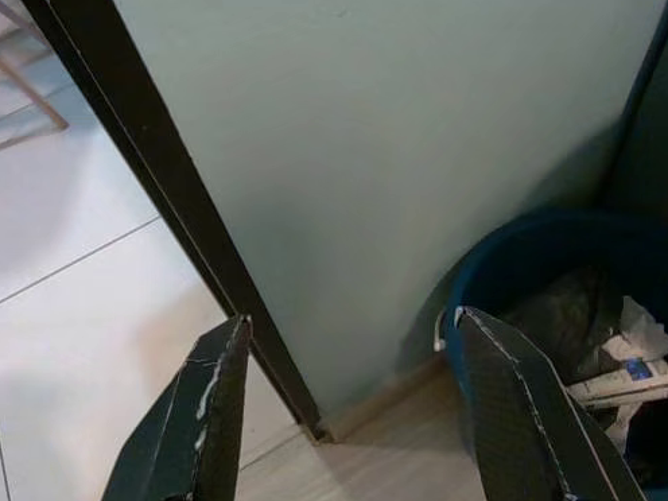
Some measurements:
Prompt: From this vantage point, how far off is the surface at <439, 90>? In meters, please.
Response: From the lens, the surface at <439, 90> is about 0.402 m away.

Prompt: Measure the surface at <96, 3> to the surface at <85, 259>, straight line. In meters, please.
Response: A string stretched from the surface at <96, 3> to the surface at <85, 259> would measure 0.904 m.

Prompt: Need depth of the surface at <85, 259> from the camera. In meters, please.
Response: The z-distance from the camera to the surface at <85, 259> is 1.043 m.

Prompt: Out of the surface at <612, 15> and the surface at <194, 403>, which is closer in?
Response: Between the surface at <612, 15> and the surface at <194, 403>, the one more in the foreground is the surface at <194, 403>.

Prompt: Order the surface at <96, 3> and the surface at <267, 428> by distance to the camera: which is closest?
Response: Comparing the surface at <96, 3> with the surface at <267, 428>, the nearer to the camera is the surface at <96, 3>.

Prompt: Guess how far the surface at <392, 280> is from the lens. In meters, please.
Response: In camera coordinates, the surface at <392, 280> has a depth of 0.576 m.

